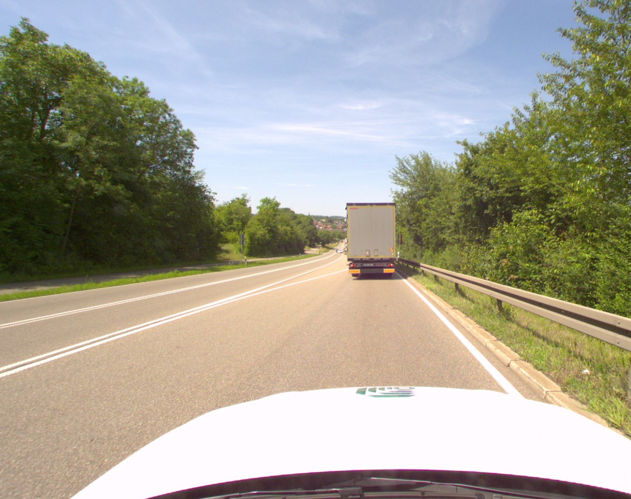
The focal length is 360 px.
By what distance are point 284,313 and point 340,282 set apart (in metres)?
9.35

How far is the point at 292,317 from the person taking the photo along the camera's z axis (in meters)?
8.48

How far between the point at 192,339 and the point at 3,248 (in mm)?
21390

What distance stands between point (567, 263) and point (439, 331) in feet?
12.9

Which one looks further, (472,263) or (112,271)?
(112,271)

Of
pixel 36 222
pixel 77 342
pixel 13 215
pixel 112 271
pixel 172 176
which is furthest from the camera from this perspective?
pixel 172 176

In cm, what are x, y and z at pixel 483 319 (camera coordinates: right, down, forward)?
(329, 134, 659)

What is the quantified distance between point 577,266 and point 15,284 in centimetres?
2519

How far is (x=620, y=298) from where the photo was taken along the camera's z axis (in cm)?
563

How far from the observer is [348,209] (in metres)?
18.6

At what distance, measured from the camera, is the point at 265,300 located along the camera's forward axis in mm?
11704

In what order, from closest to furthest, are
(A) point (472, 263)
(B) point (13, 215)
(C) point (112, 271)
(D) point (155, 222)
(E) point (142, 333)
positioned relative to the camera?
(E) point (142, 333), (A) point (472, 263), (B) point (13, 215), (C) point (112, 271), (D) point (155, 222)

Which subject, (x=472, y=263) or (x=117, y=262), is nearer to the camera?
(x=472, y=263)

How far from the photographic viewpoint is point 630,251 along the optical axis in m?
5.81

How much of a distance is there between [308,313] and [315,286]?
686 cm

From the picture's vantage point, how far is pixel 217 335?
6960 millimetres

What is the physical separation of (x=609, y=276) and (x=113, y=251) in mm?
32894

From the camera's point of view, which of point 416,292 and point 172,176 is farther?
point 172,176

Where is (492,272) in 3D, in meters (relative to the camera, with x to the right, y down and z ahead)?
(6.50, 0.82, 12.30)

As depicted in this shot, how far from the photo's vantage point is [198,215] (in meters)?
42.1

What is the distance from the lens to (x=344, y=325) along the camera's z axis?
291 inches

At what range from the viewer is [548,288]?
827cm

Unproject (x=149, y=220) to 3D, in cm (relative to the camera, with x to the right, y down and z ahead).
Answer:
(-1490, -263, 3708)
